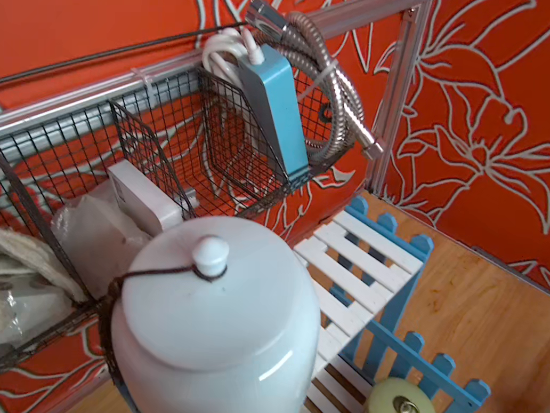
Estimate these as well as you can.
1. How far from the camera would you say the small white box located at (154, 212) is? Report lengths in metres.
About 0.330 m from the camera.
